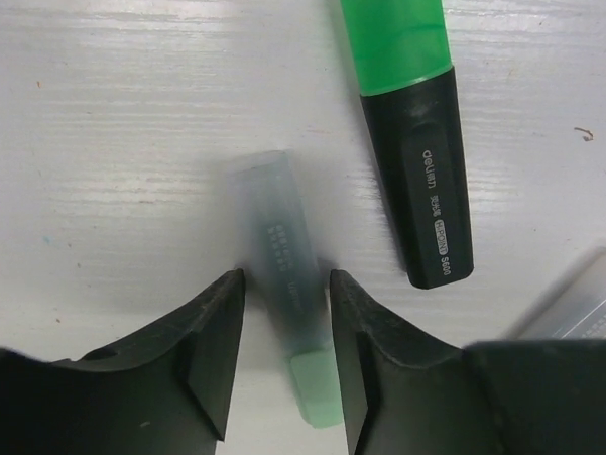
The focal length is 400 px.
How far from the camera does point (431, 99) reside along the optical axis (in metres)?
0.11

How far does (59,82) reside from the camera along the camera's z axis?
117mm

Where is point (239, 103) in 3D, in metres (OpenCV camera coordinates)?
(-0.020, -0.038, 0.122)

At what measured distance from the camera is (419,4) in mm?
101

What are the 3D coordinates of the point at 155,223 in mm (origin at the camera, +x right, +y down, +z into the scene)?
(-51, -1, 137)

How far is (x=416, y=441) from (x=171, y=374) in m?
0.04

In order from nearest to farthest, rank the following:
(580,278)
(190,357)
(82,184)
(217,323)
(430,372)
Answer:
1. (430,372)
2. (190,357)
3. (217,323)
4. (82,184)
5. (580,278)

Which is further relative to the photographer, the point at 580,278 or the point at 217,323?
the point at 580,278

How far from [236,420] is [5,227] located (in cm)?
12.3

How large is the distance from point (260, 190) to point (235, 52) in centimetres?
4.3

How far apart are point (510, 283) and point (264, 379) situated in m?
0.11

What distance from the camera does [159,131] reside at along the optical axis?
0.12m

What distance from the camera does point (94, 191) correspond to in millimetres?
131

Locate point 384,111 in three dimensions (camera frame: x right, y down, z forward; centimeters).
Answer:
(2.3, -3.3, 11.2)

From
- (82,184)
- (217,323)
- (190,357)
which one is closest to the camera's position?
(190,357)

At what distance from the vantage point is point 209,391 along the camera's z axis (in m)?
0.10

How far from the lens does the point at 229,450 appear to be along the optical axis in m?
0.19

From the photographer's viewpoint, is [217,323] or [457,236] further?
[457,236]

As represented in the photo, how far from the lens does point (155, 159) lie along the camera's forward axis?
12.8cm

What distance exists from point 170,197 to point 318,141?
5.3cm

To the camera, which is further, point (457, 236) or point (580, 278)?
point (580, 278)

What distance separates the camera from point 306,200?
0.14 m

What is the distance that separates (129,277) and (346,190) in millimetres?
86
